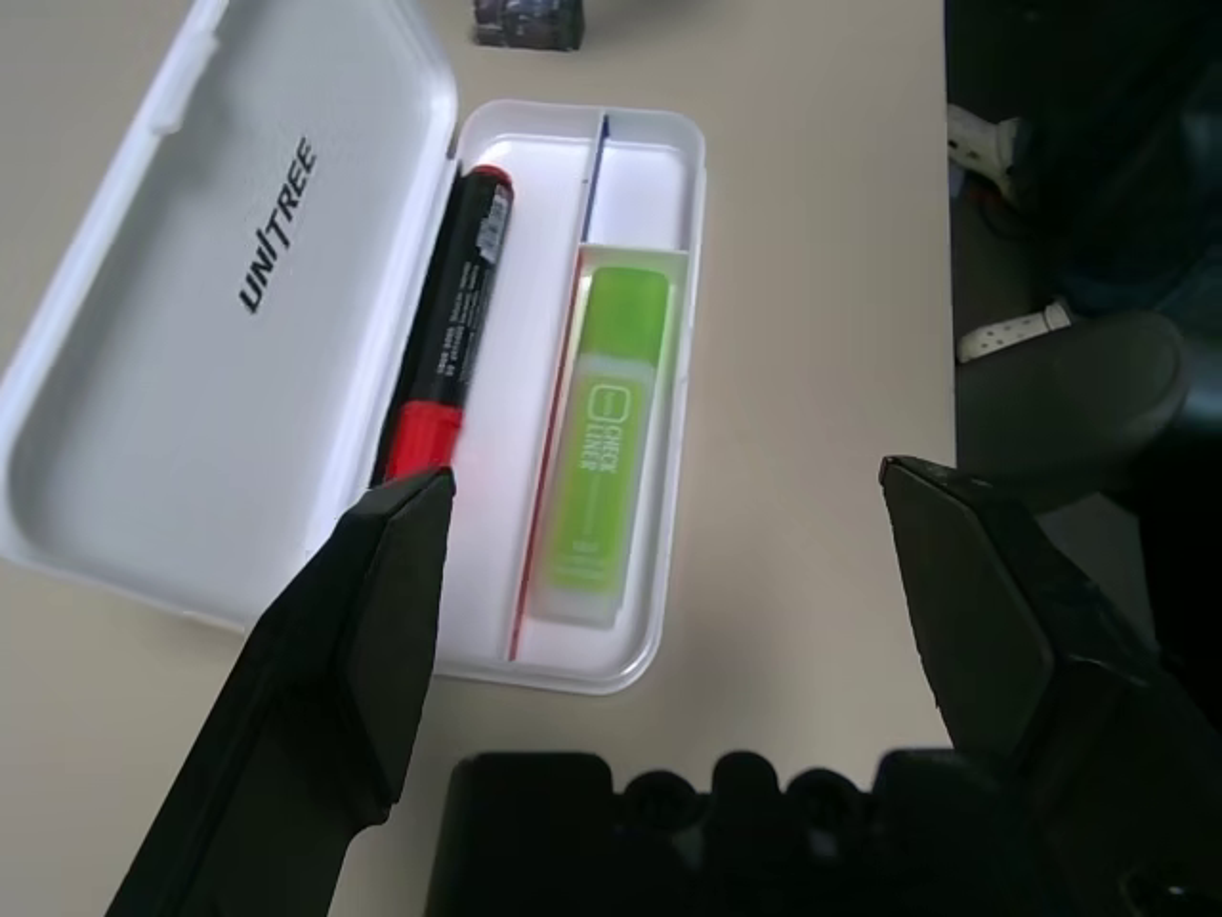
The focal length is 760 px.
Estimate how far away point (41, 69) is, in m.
0.29
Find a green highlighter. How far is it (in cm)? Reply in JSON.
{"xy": [606, 449], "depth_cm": 21.6}
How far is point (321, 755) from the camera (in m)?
0.08
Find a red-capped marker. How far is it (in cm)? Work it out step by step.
Pixel: (455, 306)
Opposite edges: (415, 321), (479, 340)
Span in the image = √((479 − 415)² + (340 − 321)²) = 67 px
Physical span ≈ 2.0 cm
Depth = focal length × physical span / span in the image = 760 × 2.0 / 67 = 22.7 cm
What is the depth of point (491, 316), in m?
0.25
